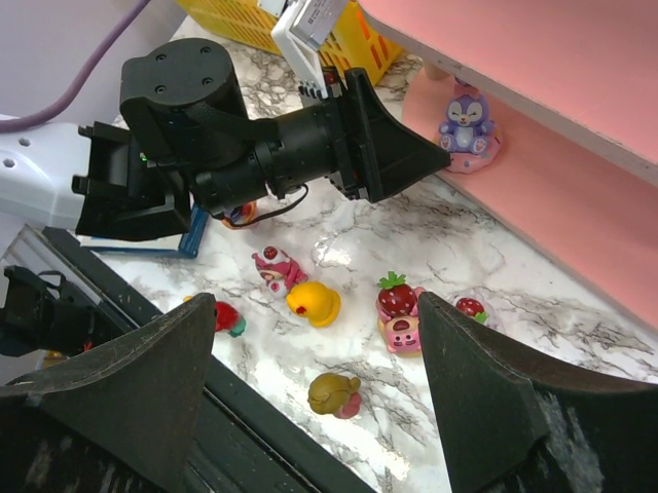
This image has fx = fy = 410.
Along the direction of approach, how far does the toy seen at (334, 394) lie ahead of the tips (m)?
0.040 metres.
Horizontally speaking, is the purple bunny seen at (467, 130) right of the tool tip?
Yes.
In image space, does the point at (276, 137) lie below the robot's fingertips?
No.
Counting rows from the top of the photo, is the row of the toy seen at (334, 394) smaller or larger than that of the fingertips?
Larger.
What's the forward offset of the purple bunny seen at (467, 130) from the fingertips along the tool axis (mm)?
230 millimetres.
